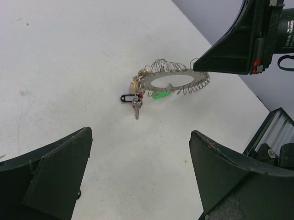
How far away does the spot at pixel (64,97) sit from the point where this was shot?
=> 39.4cm
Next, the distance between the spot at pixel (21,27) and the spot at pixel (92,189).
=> 40.5cm
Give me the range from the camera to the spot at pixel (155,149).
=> 42.4cm
